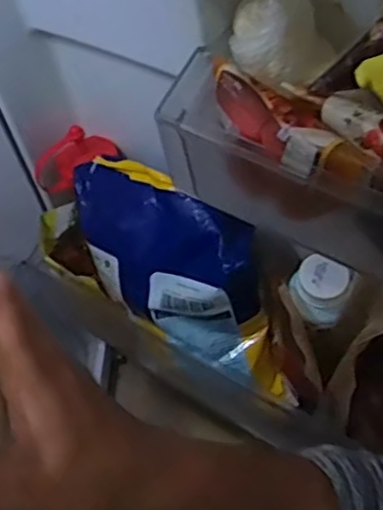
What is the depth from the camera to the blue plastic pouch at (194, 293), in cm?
60.6
